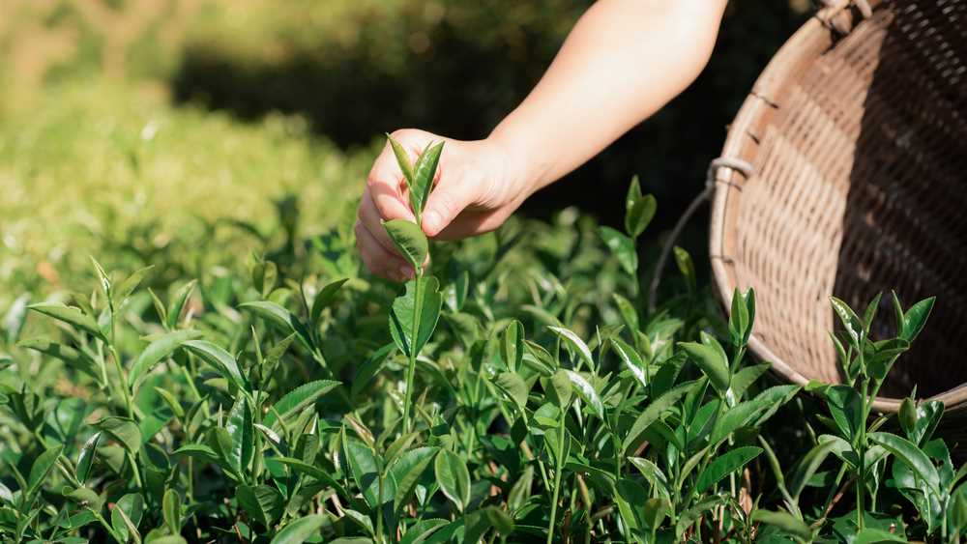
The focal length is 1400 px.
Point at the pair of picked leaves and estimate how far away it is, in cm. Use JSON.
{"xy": [416, 252], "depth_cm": 72.5}
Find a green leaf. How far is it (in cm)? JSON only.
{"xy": [64, 356], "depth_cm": 86.9}
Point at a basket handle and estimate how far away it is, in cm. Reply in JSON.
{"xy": [690, 213], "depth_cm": 103.1}
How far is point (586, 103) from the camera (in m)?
0.907
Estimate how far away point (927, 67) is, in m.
1.078
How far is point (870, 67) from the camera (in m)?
1.072
